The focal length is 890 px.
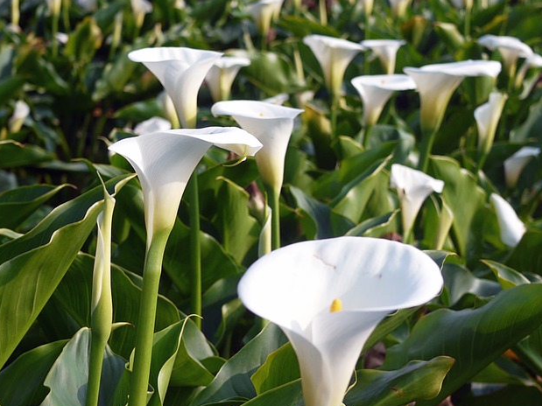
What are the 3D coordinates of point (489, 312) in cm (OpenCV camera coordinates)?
(27, 14, 114)

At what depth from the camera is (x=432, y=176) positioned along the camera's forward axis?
6.42 feet

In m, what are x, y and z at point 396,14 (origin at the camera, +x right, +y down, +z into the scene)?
(0.40, -0.60, 2.91)

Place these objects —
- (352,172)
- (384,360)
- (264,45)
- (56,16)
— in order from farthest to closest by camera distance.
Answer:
(56,16) > (264,45) > (352,172) > (384,360)

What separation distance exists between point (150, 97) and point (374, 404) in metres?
2.32

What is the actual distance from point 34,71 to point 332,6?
1872mm

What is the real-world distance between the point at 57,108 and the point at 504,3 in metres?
1.80

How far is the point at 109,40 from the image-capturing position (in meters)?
3.78

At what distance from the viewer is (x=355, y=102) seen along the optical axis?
8.97 ft

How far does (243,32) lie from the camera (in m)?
3.65

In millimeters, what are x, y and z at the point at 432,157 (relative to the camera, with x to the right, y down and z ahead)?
(331, -94, 1879)

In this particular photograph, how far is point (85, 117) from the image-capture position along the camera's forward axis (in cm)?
335

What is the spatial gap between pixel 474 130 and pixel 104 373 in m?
1.83

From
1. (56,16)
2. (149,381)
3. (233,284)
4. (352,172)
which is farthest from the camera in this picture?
(56,16)

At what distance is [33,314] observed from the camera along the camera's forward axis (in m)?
1.08

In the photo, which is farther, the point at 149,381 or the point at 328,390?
the point at 149,381

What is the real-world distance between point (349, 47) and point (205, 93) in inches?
42.4

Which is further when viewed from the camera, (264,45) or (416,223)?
(264,45)

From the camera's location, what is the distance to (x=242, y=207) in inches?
65.3

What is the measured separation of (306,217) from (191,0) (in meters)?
2.98

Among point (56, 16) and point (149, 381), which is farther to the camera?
point (56, 16)

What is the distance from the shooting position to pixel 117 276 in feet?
4.10

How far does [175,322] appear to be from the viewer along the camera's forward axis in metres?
1.23
